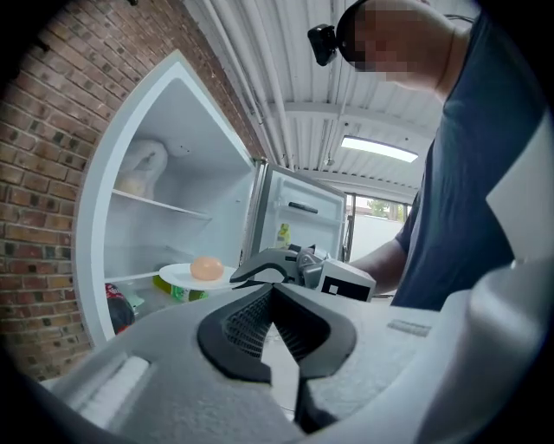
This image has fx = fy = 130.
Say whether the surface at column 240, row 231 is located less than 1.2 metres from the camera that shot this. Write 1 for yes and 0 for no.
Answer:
1
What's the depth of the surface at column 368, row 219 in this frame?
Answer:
around 3.25 metres
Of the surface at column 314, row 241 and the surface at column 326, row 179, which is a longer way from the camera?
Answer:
the surface at column 326, row 179
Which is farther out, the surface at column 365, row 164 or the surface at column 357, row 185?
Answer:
the surface at column 357, row 185
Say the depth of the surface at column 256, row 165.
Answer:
around 0.54 metres
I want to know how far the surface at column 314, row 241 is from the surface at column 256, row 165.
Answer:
around 0.43 metres
